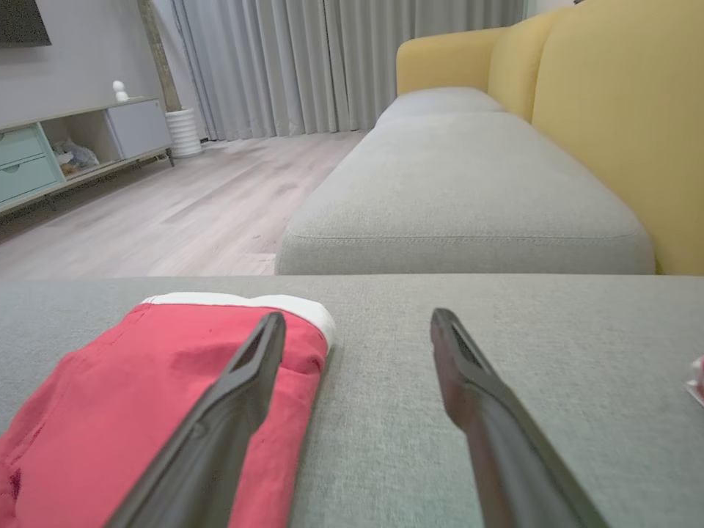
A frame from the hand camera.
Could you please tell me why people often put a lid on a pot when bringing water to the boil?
A lid keeps heat in, so the water boils faster.
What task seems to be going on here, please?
Possibly handling the red fabric item
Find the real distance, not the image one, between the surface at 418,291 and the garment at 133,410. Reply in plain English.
Roughly 22.9 cm.
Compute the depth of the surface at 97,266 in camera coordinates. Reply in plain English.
About 133.2 cm from the camera.
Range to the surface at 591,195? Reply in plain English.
Around 54.9 cm.
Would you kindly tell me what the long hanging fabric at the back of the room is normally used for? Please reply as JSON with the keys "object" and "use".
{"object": "curtains", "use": "covering a window to block light and give privacy"}
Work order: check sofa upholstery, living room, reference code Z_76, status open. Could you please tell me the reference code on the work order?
Z_76
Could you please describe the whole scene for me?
This is a living room with a grey and yellow sofa, a low cabinet, and long grey curtains. In the foreground, two dark gripper fingers are above a grey surface with a red and white piece of fabric on it. A white pot stands on the pale wooden floor near the curtains.
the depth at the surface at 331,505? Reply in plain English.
15.1 cm, roughly.
